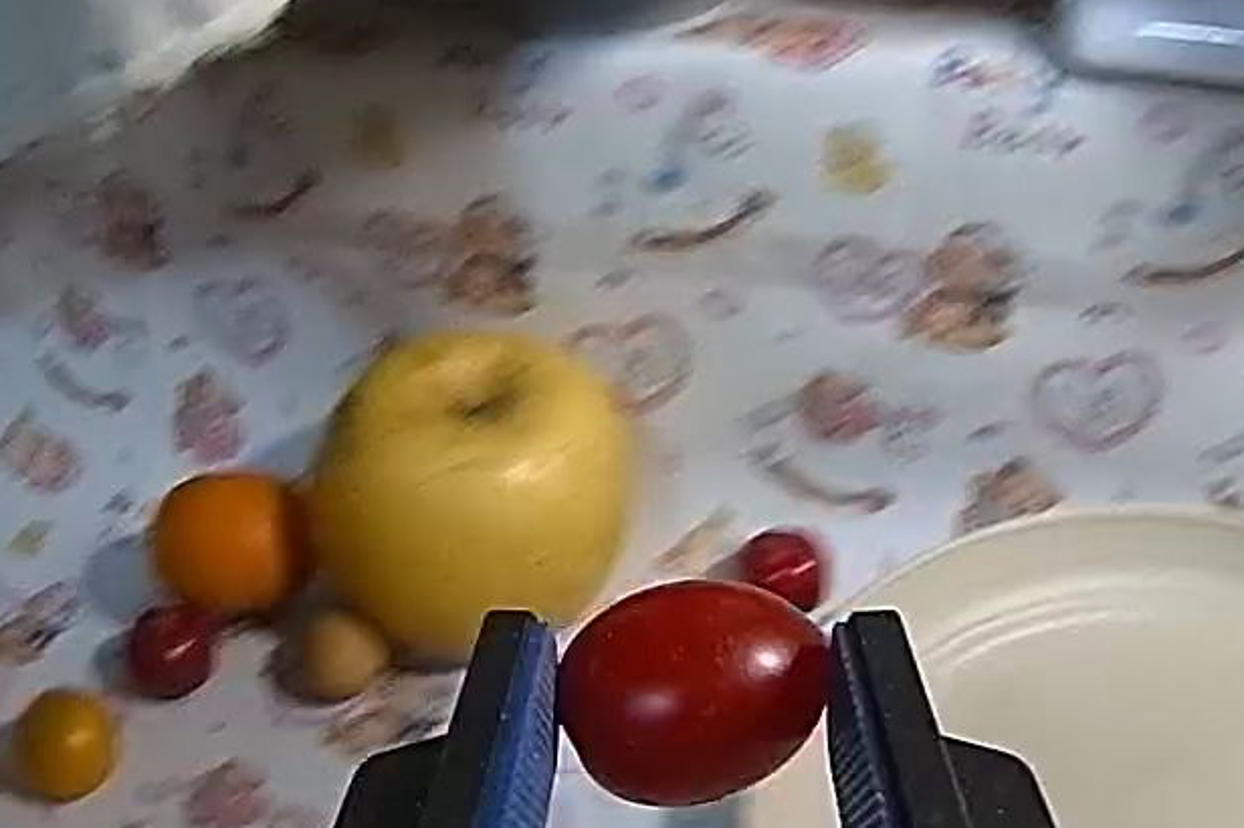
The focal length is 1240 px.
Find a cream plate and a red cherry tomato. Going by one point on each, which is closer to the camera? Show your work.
Cream plate: at (1234, 709), depth ≈ 28.2 cm
Red cherry tomato: at (685, 691), depth ≈ 11.9 cm
Depths: 11.9 < 28.2
Closer: red cherry tomato
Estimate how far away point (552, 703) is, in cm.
11.5
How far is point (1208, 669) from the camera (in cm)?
29.3
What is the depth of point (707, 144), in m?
0.315
